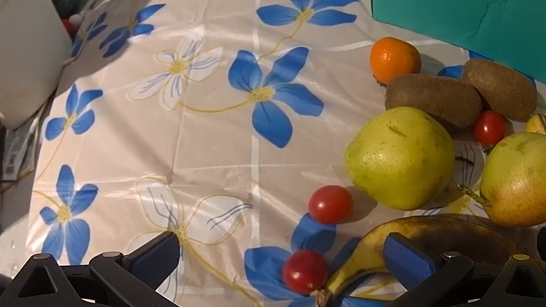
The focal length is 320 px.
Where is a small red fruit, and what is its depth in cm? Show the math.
Position in the image: (304, 270)
Edges: (284, 283), (325, 260)
Size in the image = √((325 - 284)² + (283 - 260)²) = 47 px
Actual size ≈ 2.7 cm
Depth = focal length · actual size / size in the image = 320 · 2.7 / 47 = 18.4 cm
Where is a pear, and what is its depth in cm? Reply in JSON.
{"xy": [527, 179], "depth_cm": 13.8}
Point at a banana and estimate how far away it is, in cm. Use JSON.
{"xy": [437, 235], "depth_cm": 15.8}
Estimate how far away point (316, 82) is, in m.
0.261
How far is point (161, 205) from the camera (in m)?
0.237
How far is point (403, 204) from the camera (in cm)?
17.2
